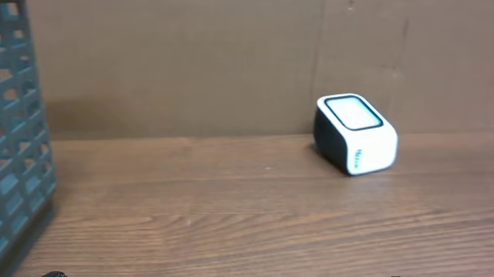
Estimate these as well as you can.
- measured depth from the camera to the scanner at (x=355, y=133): 46.4 cm
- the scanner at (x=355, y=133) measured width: 12.5 cm
